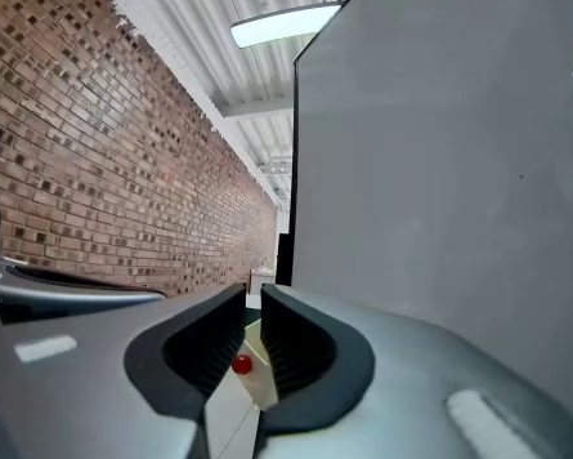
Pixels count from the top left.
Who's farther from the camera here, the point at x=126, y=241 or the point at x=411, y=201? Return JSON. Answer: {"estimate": "point at x=126, y=241"}
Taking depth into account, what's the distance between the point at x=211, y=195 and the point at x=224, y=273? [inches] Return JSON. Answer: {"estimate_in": 40.0}
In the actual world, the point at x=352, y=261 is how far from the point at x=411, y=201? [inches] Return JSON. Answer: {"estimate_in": 4.6}
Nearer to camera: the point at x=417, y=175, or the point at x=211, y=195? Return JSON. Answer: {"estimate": "point at x=417, y=175"}
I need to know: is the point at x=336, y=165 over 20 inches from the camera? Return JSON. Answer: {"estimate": false}
